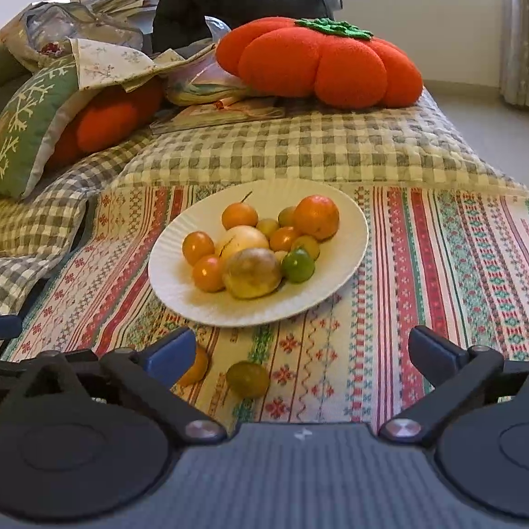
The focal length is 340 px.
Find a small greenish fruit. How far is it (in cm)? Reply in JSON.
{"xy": [248, 379], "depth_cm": 23.0}
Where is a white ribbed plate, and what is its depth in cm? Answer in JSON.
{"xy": [342, 269], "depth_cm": 28.1}
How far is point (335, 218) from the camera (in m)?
0.316
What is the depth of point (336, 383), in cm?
23.9
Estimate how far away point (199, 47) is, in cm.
80.3
